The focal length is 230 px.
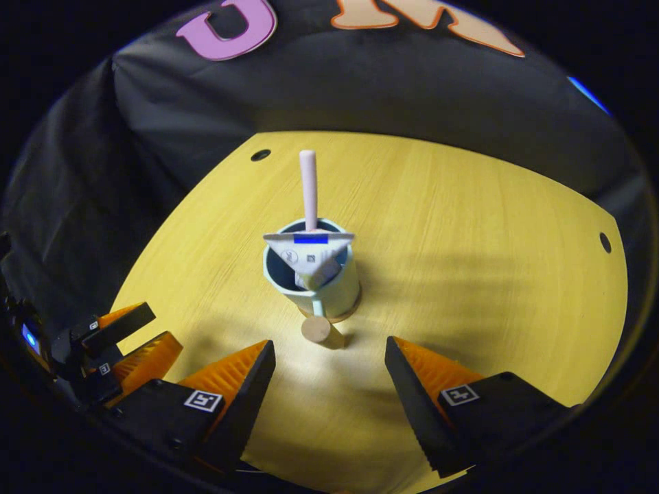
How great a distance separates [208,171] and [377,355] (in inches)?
28.52

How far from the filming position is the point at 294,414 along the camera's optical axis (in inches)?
7.91

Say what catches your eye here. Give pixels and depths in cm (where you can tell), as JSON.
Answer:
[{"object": "yellow wooden desktop", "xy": [471, 261], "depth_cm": 27.2}, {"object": "yellow wood-grain desk", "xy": [471, 226], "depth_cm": 30.0}, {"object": "pale blue ceramic cup", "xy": [327, 291]}, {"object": "wooden handle", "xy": [318, 329]}, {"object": "pink toothbrush", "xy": [307, 185]}]

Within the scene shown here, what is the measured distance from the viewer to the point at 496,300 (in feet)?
0.761

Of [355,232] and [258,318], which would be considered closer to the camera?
[258,318]

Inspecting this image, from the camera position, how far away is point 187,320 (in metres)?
0.297

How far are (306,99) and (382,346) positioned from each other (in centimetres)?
52.4

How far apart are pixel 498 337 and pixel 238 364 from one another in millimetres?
300

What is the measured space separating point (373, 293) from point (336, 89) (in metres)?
0.429

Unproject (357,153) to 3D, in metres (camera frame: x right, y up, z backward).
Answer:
(0.060, 0.231, -0.439)

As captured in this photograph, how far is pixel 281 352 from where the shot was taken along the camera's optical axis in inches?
9.99

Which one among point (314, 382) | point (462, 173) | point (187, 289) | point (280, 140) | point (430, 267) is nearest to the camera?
point (314, 382)

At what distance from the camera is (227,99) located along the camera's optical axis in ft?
1.156

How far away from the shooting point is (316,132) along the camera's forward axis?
51.2 centimetres

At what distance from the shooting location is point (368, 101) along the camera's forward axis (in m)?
0.344

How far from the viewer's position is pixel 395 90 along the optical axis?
29.8 centimetres

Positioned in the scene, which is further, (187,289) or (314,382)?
(187,289)

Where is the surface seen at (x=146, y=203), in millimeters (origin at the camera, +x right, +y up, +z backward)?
(-667, 188, -586)
